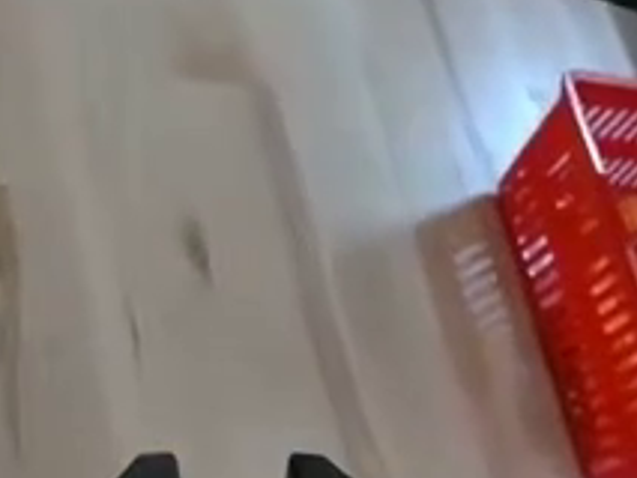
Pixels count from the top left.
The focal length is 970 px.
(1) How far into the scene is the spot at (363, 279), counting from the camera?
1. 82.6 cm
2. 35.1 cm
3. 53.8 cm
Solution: 2.
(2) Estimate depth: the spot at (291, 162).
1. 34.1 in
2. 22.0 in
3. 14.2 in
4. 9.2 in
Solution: 3.
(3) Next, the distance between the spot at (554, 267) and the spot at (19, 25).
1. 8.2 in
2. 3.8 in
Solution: 1.
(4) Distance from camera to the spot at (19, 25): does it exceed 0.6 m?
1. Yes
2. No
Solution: 2.
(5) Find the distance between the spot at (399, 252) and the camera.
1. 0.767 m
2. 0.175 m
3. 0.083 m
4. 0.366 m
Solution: 4.
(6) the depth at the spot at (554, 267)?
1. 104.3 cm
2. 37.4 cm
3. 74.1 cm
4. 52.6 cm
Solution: 2.
